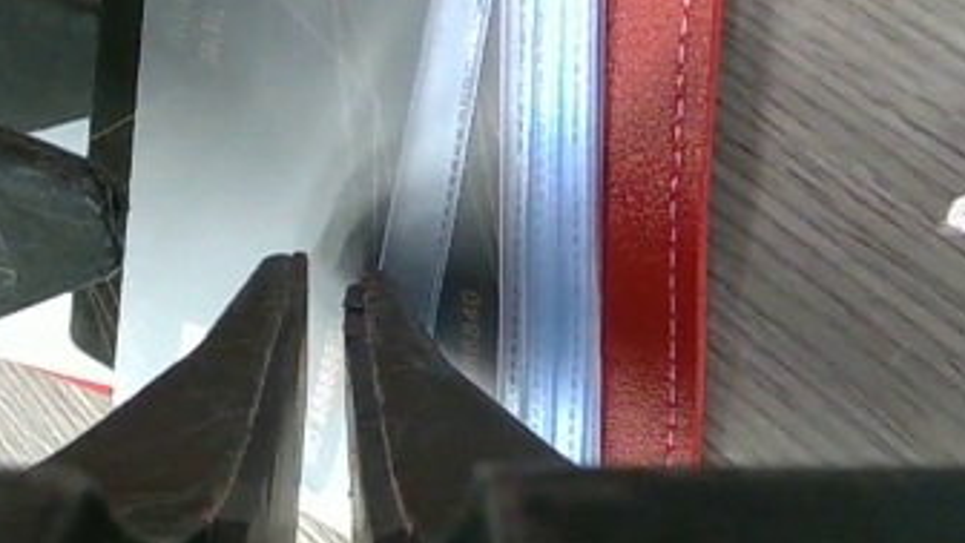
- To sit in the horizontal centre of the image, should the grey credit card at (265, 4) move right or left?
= right
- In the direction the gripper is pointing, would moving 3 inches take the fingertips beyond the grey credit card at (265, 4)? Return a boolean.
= true
